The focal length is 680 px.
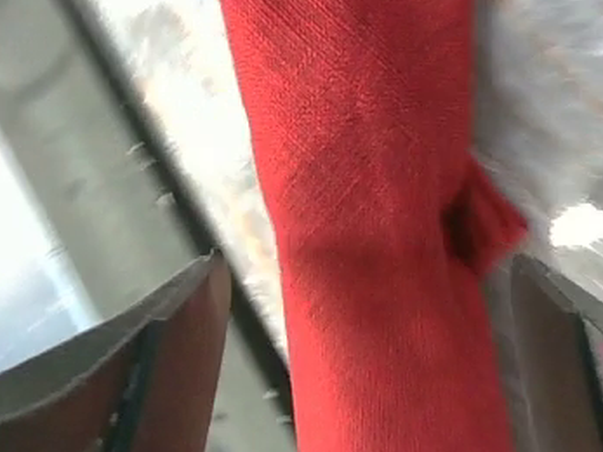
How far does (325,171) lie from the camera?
156 mm

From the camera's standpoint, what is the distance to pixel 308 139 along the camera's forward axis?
0.16 m

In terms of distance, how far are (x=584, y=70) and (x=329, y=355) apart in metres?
0.09

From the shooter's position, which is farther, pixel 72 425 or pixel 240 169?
pixel 240 169

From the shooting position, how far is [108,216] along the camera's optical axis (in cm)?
32.3

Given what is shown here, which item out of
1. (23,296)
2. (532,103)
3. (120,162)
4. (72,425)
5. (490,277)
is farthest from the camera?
(23,296)

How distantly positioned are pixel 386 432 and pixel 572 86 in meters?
0.09

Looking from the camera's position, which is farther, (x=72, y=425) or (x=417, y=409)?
(x=417, y=409)

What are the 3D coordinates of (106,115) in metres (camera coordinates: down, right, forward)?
(-0.047, -0.081, 0.293)

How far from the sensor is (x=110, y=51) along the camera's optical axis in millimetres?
274

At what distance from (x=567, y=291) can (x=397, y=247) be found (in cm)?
4.9

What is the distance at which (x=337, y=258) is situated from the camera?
161 millimetres

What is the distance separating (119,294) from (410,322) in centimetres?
21.6

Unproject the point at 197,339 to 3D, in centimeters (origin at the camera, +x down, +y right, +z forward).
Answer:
(2.0, -1.8, 12.7)

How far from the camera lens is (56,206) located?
356 mm

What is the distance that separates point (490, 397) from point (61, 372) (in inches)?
4.79

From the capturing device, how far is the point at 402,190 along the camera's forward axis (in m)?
0.15

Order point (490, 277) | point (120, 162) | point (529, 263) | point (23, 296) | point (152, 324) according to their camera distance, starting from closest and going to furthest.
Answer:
1. point (152, 324)
2. point (529, 263)
3. point (490, 277)
4. point (120, 162)
5. point (23, 296)

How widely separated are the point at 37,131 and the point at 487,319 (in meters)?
0.25

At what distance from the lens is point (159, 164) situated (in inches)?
11.13

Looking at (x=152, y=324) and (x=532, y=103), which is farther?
(x=532, y=103)

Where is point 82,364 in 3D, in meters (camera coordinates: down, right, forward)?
(0.018, -0.028, 0.093)

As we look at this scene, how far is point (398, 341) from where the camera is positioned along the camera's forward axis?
0.536ft
